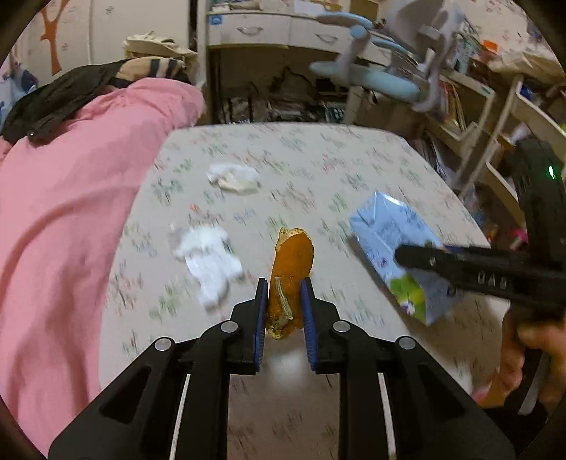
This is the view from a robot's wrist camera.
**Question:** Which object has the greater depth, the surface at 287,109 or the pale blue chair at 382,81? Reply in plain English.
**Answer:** It's the surface at 287,109.

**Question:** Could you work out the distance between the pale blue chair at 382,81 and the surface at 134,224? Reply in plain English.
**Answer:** roughly 71.8 cm

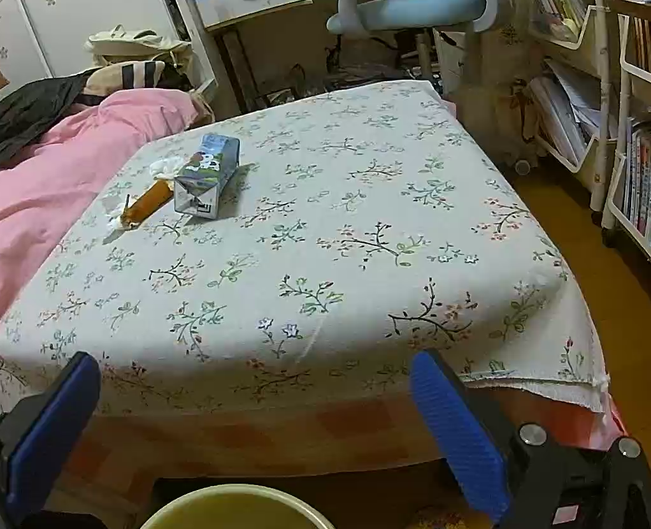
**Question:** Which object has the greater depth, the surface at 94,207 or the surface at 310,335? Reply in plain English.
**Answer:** It's the surface at 94,207.

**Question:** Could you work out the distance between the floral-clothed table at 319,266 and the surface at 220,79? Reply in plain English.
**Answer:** roughly 131.0 cm

